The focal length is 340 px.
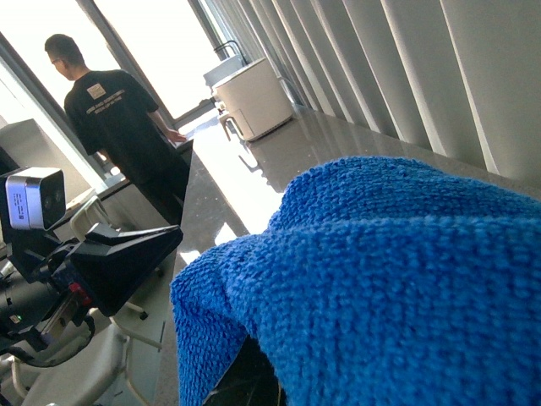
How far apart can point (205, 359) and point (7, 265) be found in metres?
0.254

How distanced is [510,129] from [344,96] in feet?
1.976

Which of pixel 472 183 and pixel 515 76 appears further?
pixel 515 76

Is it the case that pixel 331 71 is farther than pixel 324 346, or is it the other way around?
pixel 331 71

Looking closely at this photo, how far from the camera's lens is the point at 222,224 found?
35.42 inches

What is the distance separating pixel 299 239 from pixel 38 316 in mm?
271

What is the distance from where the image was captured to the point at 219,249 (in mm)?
91

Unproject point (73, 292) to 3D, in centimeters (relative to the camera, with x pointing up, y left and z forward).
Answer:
(-6.4, 14.9, 25.2)

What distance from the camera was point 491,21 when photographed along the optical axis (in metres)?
0.381

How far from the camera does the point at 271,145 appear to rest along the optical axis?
1.245 metres

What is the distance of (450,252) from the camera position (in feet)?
0.188

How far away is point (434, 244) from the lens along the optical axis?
0.191 ft

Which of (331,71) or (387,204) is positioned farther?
(331,71)

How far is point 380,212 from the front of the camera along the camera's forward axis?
0.077 m

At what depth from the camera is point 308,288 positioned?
6.3 centimetres

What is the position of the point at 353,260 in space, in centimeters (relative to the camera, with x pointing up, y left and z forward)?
(-1.0, -1.5, 6.1)

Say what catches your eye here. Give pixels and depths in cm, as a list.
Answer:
- towel (380, 280): 5.9 cm
